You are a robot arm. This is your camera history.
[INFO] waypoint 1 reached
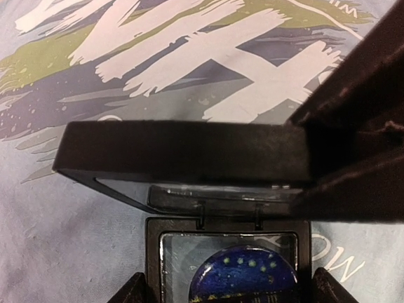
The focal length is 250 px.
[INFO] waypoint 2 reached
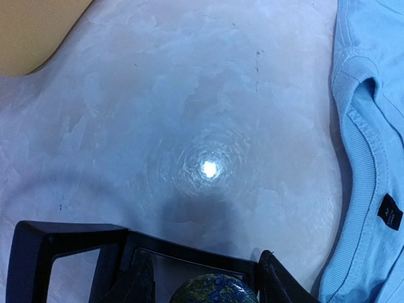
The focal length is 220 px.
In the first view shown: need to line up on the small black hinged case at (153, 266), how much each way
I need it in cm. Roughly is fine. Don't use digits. Left: three centimetres, then up: one centimetre
